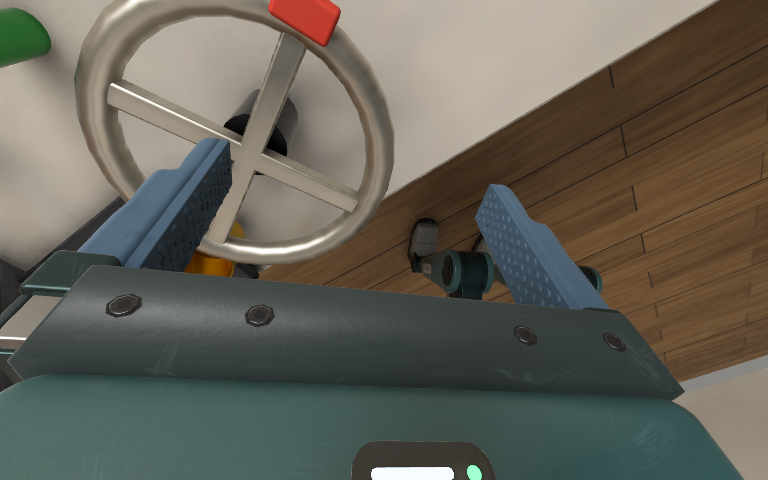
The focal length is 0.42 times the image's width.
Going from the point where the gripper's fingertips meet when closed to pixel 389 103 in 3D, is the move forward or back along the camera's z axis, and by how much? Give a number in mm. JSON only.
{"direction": "forward", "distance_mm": 81}

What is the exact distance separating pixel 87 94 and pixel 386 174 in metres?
0.141

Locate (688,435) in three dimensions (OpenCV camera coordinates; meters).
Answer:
(0.051, 0.032, 0.057)

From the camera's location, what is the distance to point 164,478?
1.50 inches

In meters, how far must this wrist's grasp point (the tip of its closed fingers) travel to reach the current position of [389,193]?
0.126

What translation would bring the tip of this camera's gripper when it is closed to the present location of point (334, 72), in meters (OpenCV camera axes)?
(-0.014, -0.052, 0.006)

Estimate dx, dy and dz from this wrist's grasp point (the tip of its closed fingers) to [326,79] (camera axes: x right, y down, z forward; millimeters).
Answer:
(-29, -78, 69)

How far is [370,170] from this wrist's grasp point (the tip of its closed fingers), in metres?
0.039

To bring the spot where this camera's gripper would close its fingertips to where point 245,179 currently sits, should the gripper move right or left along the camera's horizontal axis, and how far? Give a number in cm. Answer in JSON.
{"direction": "left", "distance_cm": 6.7}

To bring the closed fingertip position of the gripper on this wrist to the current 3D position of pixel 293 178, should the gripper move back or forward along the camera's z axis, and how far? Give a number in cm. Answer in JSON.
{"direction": "forward", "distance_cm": 3.7}

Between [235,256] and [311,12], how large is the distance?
0.472ft

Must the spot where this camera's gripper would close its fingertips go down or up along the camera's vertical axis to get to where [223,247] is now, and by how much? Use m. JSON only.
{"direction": "down", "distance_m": 0.030}

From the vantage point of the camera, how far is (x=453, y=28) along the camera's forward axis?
0.679 ft

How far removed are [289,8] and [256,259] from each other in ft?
0.460

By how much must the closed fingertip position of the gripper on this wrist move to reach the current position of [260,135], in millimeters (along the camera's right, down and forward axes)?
(-54, -28, 21)

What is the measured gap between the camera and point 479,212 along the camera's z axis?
162 millimetres

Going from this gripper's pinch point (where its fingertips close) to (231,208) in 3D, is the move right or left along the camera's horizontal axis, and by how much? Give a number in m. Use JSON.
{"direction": "left", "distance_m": 0.080}

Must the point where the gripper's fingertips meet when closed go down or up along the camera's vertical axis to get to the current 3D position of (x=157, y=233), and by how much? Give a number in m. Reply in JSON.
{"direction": "down", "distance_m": 0.023}

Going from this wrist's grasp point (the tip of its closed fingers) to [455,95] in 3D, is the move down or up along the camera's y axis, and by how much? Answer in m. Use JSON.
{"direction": "up", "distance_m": 0.073}

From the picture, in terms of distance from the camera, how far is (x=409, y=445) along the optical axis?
0.150 ft
